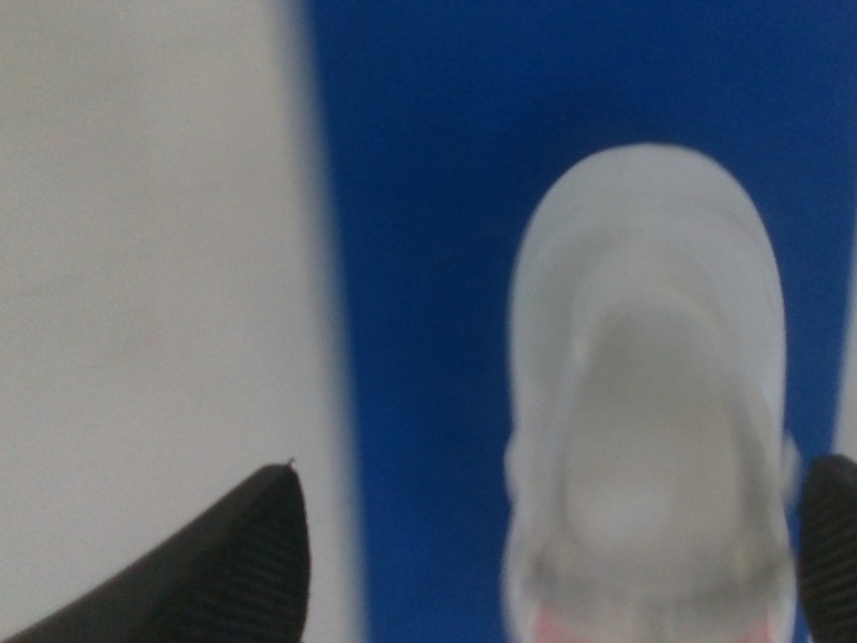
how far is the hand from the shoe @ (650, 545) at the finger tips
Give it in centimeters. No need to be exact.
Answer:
Around 6 cm to the shoe @ (650, 545).
